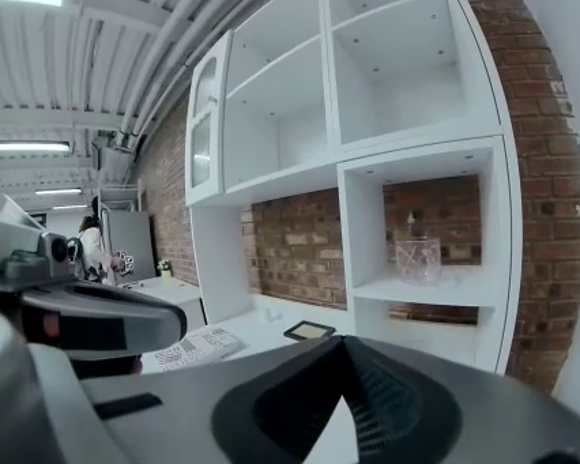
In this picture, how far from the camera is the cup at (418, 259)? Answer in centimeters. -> 32.1 centimetres
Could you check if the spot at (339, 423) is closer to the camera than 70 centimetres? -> Yes
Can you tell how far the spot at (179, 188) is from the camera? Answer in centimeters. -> 188.6 centimetres
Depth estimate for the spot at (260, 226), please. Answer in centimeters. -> 106.9 centimetres
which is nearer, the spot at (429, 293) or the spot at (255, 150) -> The spot at (429, 293)
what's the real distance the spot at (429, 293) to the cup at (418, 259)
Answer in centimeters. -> 6.5 centimetres
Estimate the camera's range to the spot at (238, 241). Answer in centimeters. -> 103.1 centimetres
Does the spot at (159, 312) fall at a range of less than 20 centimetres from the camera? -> Yes
